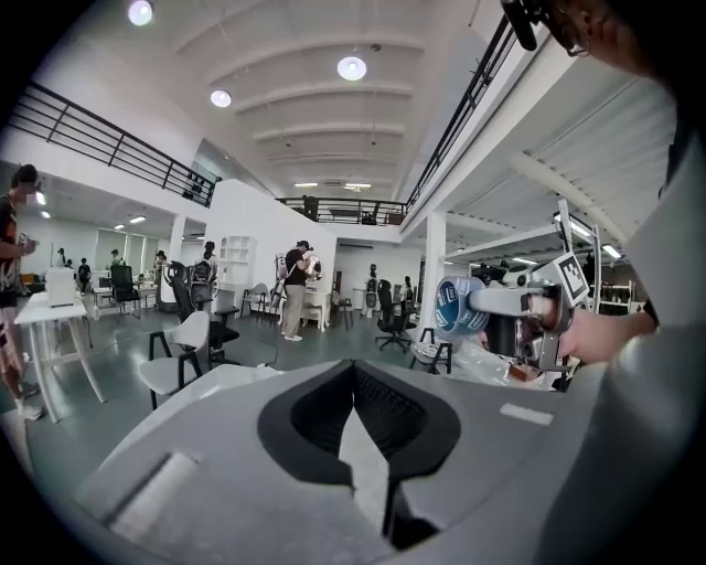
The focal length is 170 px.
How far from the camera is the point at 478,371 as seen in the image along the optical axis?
1393 millimetres

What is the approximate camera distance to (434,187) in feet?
7.72

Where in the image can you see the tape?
[458, 310]

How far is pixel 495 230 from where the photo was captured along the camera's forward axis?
10.331 feet

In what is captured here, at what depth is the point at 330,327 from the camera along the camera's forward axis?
12.340 ft

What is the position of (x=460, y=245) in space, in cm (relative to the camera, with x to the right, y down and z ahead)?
(377.1, -122.9, 524.2)

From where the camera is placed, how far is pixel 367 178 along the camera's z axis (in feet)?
25.08

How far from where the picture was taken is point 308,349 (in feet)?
8.27

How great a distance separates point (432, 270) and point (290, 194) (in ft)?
29.13

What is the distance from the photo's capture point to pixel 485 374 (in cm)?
131.9

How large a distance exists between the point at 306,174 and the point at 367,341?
8.50m

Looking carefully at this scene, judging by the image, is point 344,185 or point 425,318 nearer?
point 425,318

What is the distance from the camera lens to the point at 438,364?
1491 mm

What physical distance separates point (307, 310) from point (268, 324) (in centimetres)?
91.6

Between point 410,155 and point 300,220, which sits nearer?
point 300,220

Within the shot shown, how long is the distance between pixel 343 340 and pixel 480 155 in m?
3.39

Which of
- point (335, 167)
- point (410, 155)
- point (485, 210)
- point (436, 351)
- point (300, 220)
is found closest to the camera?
point (436, 351)

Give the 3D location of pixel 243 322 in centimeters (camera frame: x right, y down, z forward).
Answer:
(-241.3, 93.1, 319.0)
